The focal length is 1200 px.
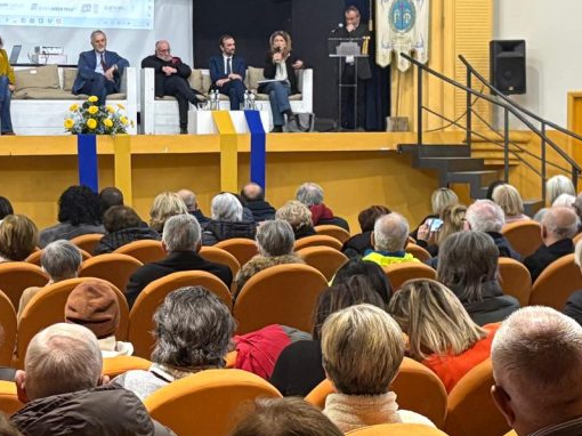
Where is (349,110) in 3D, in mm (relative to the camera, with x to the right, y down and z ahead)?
(620, -1141, 12715)

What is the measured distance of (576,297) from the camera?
4.34 m

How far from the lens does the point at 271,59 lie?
12713mm

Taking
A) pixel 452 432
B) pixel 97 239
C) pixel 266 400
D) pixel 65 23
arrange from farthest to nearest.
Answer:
pixel 65 23
pixel 97 239
pixel 452 432
pixel 266 400

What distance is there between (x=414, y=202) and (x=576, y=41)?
2.34 metres

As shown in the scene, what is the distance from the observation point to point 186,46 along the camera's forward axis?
14572 millimetres

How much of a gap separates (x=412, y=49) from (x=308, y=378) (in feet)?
30.2

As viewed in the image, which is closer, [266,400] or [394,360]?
[266,400]

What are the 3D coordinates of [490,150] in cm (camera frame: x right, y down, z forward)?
(199, -68, 1210)

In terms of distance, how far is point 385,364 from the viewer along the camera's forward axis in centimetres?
263

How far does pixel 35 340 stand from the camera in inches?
102

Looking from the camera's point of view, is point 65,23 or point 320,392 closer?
point 320,392

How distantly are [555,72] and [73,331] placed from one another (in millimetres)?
10330

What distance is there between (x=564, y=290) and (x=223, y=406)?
3070mm

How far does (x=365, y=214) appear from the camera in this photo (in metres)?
6.97

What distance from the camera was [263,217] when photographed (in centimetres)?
818

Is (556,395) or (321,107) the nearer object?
(556,395)

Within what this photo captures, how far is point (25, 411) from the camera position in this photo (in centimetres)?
236

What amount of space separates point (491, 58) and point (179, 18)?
13.7 feet

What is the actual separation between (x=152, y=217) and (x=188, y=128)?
17.7ft

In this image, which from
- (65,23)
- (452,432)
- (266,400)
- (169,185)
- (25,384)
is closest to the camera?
(266,400)

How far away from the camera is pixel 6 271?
16.6 feet

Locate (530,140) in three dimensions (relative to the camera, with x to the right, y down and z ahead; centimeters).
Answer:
(238, -77, 1206)
